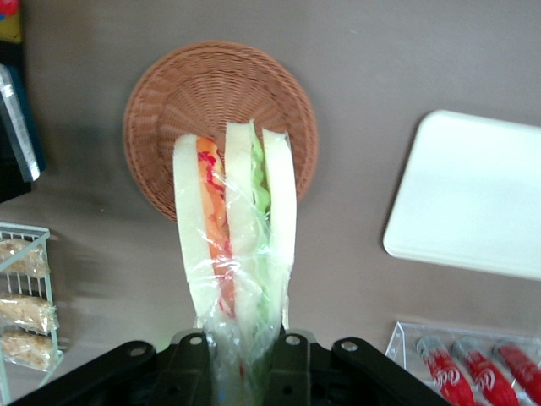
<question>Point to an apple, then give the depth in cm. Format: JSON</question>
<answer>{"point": null, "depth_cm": null}</answer>
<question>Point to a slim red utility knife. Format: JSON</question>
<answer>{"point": null}</answer>
<question>What's the range from the camera to the surface at <41, 175>? Report lengths in cm. Round it. Format: JSON</question>
<answer>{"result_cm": 57}</answer>
<question>Give the pixel coordinates of a sandwich. Format: JSON</question>
<answer>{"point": [235, 227]}</answer>
<question>please estimate depth for the surface at <294, 120>
Report lengths in cm. Round it. Format: JSON</question>
<answer>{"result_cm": 50}</answer>
